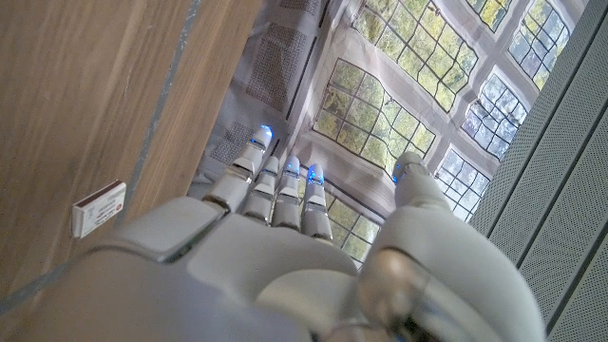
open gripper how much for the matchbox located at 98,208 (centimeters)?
3.5cm

